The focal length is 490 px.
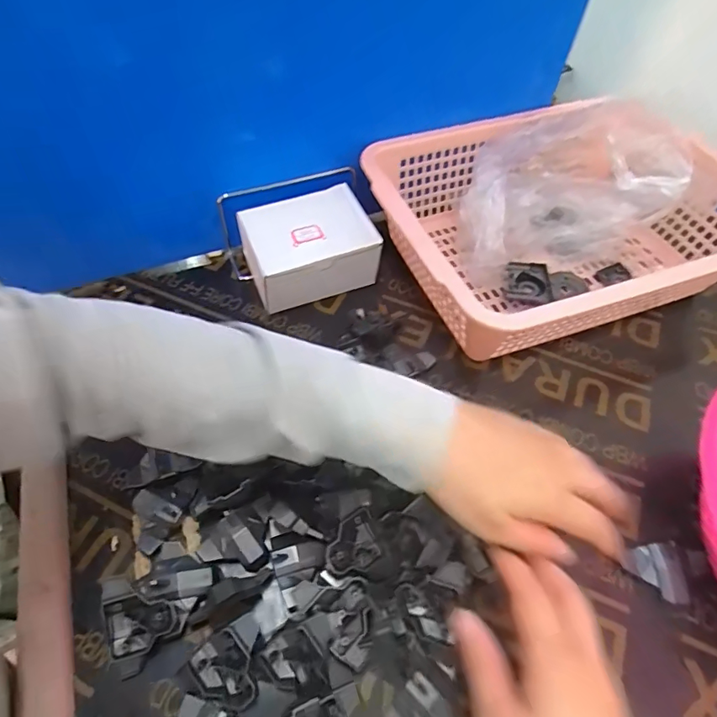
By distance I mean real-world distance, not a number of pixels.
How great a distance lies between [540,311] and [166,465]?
0.302m

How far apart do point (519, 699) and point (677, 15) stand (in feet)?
2.733

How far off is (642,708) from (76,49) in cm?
51.1

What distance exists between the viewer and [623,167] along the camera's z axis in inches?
18.71

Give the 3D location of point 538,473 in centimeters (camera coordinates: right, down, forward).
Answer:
(10.4, 6.6, 28.9)

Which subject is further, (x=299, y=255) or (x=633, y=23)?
(x=633, y=23)

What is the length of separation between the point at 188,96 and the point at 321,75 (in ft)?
0.368

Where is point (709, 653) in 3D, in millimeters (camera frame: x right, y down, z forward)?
(227, 191, 332)

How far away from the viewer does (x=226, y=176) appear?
47.4 centimetres

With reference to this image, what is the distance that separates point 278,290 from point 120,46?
9.03 inches

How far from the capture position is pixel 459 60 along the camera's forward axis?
453 millimetres

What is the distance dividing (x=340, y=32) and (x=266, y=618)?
1.367ft

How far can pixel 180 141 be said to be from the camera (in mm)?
401

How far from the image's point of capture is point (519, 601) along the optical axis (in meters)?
0.258

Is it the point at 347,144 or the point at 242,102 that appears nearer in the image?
the point at 242,102

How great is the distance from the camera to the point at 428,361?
0.451 metres

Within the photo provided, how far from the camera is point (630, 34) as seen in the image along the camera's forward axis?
0.676 m

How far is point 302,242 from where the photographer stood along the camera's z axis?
17.97 inches

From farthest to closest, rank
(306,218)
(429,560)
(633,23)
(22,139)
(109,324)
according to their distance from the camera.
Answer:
(633,23) > (306,218) > (22,139) > (429,560) > (109,324)

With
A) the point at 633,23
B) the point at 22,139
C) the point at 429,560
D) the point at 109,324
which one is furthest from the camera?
the point at 633,23

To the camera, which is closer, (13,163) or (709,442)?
(709,442)

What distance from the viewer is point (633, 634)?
0.336m

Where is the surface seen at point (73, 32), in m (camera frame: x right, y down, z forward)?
(-0.148, -0.170, 0.242)
